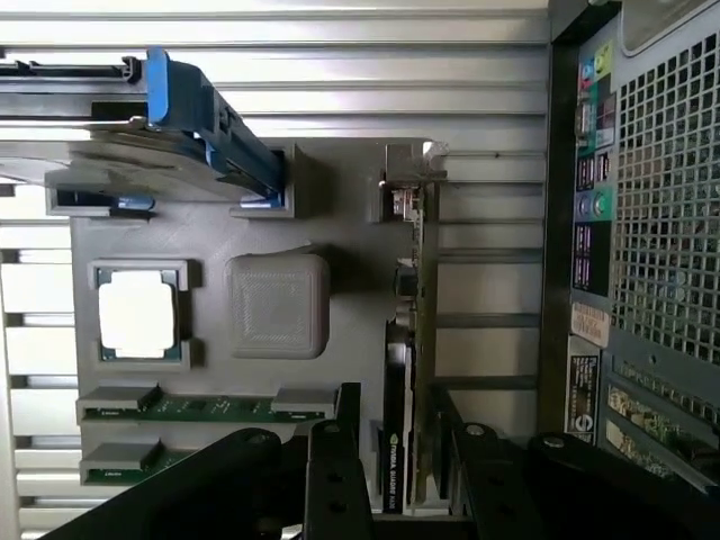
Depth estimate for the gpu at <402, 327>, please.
19.4 centimeters
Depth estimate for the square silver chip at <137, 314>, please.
25.0 centimeters
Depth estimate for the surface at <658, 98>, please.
17.6 centimeters
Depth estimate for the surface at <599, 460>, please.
9.4 centimeters
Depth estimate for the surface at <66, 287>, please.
27.1 centimeters
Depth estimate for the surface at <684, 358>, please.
16.1 centimeters
